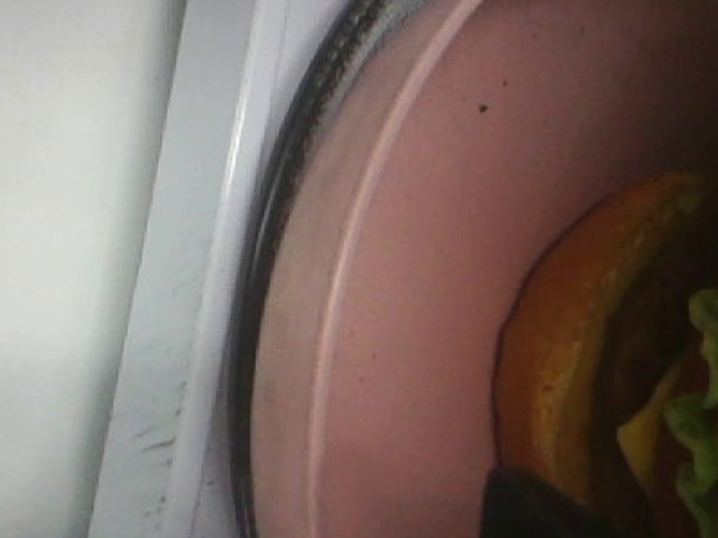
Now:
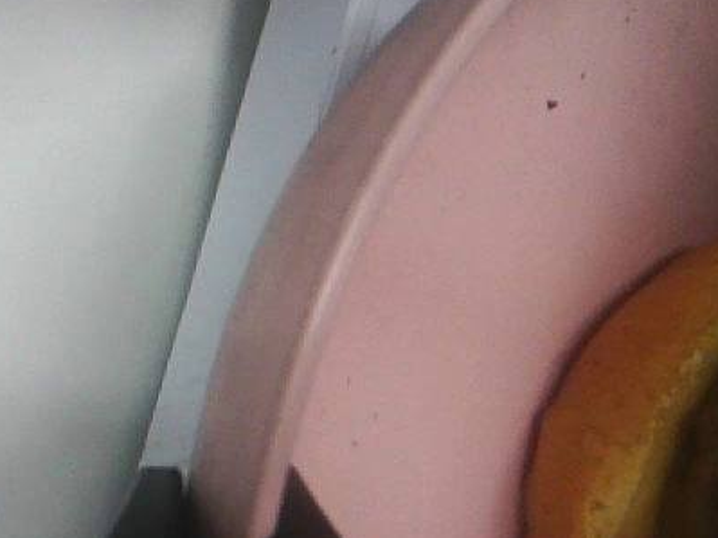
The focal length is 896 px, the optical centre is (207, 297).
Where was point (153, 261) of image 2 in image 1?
[112, 230]
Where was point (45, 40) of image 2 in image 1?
out of view
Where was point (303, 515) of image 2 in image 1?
on the gripper
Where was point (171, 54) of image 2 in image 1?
[109, 13]
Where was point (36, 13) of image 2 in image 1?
out of view
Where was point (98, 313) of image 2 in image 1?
[57, 289]
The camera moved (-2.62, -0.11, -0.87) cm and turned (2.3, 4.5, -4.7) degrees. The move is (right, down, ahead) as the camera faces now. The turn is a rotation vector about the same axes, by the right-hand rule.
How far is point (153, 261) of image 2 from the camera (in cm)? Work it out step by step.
Match in image 1: (112, 230)
Lens distortion: small
Without the rotation = (112, 230) rotated by (-2.3, -4.5, 4.7) degrees = (45, 255)
Shift in x = 45 - 153 = -108 px
Pixels from centre = 45 - 207 = -162 px
Depth = (focal length * move right - pixels from centre * move ahead) / shift = (896 * (-2.62) - (-162) * (-0.87)) / (-108) = (-2347.52 - 140.94) / (-108) = -2488.46 / (-108) = 23.0 cm
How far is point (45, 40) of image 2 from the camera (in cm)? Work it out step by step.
Match in image 1: out of view, so can't triangulate
Depth ≈ 20.6 cm
